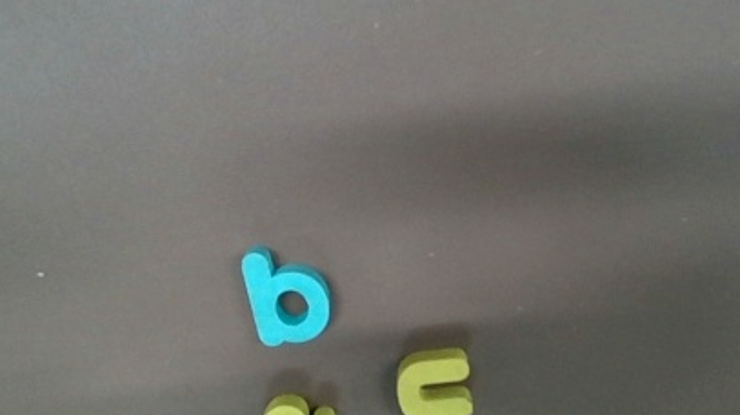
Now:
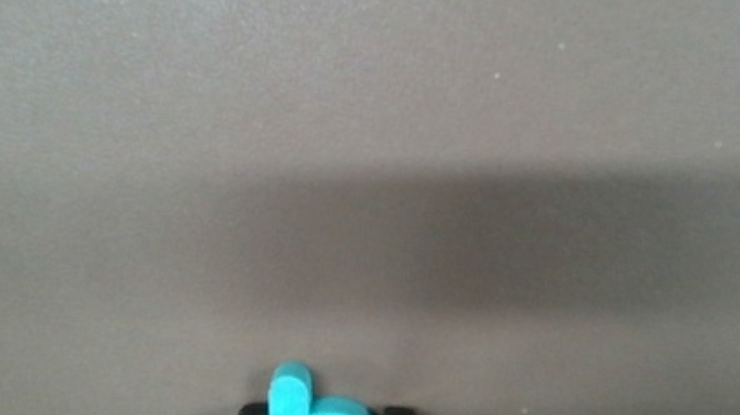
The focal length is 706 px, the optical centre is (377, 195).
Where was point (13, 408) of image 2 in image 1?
[83, 298]
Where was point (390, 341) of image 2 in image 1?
[331, 219]
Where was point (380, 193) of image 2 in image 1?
[310, 118]
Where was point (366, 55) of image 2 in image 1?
[286, 24]
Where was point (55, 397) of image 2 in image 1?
[110, 287]
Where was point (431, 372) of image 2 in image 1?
[363, 236]
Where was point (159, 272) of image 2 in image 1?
[168, 191]
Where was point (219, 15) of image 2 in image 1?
[182, 9]
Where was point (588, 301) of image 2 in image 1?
[463, 174]
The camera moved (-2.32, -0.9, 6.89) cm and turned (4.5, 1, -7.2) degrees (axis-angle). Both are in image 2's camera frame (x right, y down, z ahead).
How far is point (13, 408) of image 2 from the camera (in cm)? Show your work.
Match in image 1: (83, 298)
Lens distortion: small
Without the rotation = (83, 298) rotated by (-4.5, -1, 7.2) degrees = (50, 317)
Shift in y = 317 - 408 = -91 px
Pixels from centre = 317 - 195 = 122 px
Depth = (focal length × move down - pixels from centre × move ahead) / shift = (706 × (-0.9) - 122 × 6.89) / (-91) = (-635.4 - 840.58) / (-91) = -1475.98 / (-91) = 16.2 cm
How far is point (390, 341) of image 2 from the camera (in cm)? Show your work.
Match in image 1: (331, 219)
Lens distortion: small
Without the rotation = (331, 219) rotated by (-4.5, -1, 7.2) degrees = (312, 268)
Shift in x = 312 - 390 = -78 px
Pixels from centre = 312 - 377 = -65 px
Depth = (focal length × move right - pixels from centre × move ahead) / shift = (706 × (-2.32) - (-65) × 6.89) / (-78) = (-1637.92 - (-447.85)) / (-78) = -1190.07 / (-78) = 15.3 cm
